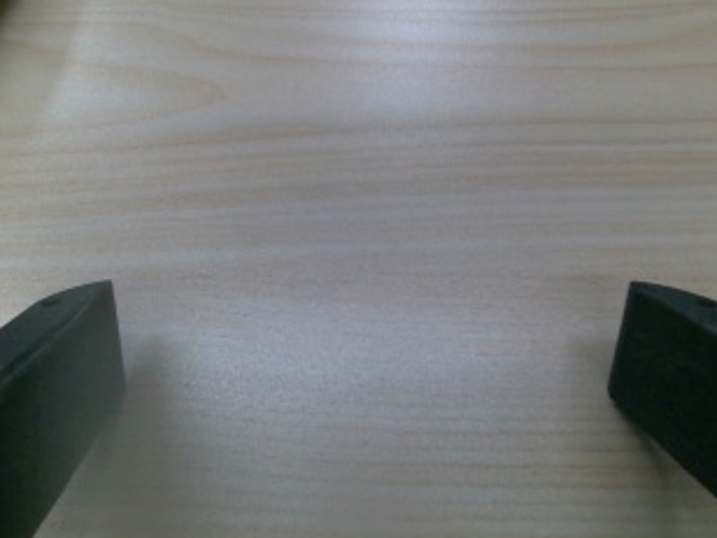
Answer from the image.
Please verify whether the lens is less than 0.062 metres from the spot at (x=706, y=43). Yes or no?
no

How far off is the spot at (x=424, y=12) from whoever took this picture? Use m.
0.150 metres

How far does the spot at (x=215, y=485) lie from the point of view of this shot? Use m.
0.089 metres

Give the depth of the spot at (x=636, y=180) relative to the camera. Use m.
0.128 metres

What's the as-the-crow-flies distance from the spot at (x=706, y=43) to the spot at (x=157, y=40)? Use m.
0.156 metres

Find the depth of the spot at (x=157, y=40). Use m.
0.138 metres

Compute the depth of the spot at (x=459, y=343) in camera coordinates. Use m.
0.105 metres

